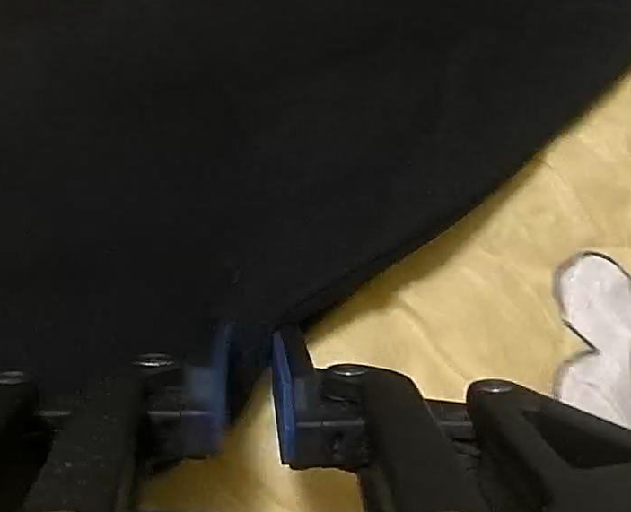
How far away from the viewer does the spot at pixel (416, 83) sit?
around 24.4 cm

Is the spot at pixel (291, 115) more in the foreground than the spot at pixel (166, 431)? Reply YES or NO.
NO

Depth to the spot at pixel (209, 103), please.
around 20.1 cm

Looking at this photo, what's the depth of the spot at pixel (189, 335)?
around 16.6 cm

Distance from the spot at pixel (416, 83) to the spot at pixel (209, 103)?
around 8.6 cm

